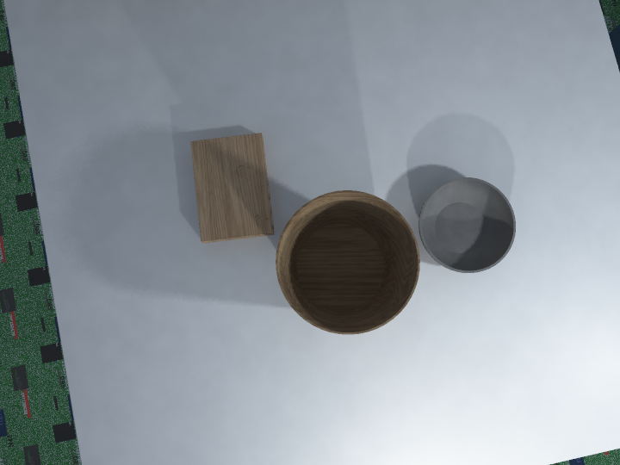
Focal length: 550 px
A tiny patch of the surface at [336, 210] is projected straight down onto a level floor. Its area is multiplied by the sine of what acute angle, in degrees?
approximately 8°

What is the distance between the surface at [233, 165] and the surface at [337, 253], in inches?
approximately 10.0 inches

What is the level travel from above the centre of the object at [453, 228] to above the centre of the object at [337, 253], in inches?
approximately 9.4 inches

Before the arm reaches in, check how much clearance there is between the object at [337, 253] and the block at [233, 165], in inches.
approximately 2.0 inches

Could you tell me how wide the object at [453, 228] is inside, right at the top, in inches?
approximately 6.6 inches

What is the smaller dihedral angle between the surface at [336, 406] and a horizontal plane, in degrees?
approximately 0°

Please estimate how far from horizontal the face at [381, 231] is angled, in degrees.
approximately 82°

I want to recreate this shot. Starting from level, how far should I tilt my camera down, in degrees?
approximately 84°

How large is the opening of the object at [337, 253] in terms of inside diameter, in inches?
approximately 8.5 inches

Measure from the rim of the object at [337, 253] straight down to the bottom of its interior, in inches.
approximately 7.5 inches

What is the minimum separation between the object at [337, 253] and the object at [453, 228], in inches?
approximately 2.4 inches

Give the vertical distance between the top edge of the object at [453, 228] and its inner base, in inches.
approximately 1.8 inches

